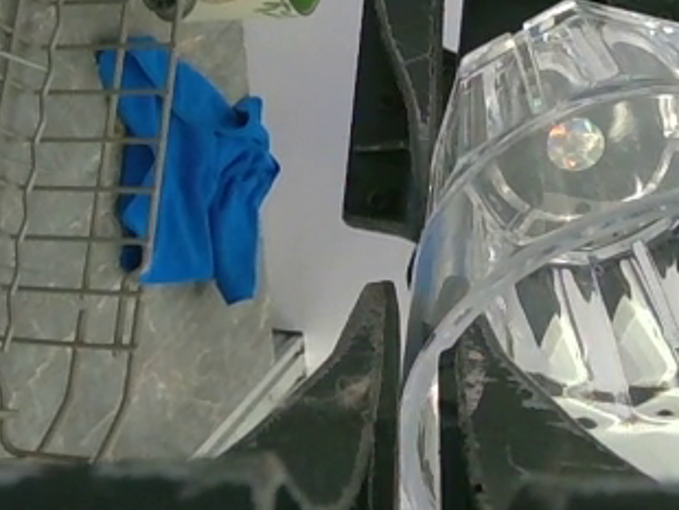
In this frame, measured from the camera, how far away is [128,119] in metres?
0.610

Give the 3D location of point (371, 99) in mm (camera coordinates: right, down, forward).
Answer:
(10, -47, 255)

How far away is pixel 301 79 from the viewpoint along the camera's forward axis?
83.9 centimetres

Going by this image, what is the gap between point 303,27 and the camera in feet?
2.692

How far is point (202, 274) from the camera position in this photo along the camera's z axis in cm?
71.1

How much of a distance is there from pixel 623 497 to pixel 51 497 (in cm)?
2.3

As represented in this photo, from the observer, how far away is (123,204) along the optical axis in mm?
622

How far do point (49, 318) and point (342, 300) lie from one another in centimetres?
41.1

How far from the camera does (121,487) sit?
36 mm

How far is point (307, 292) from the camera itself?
93.0cm

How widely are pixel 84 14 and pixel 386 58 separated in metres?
0.381

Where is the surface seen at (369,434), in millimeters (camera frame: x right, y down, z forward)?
(3, 17, 86)

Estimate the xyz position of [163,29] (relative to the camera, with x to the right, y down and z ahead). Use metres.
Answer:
(-0.135, -0.174, 0.663)

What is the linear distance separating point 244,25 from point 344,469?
797mm

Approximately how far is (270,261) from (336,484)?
86.0cm

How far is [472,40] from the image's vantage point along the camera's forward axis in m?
0.276

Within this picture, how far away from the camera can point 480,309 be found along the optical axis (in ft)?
0.401

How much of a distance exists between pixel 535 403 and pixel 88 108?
540 mm
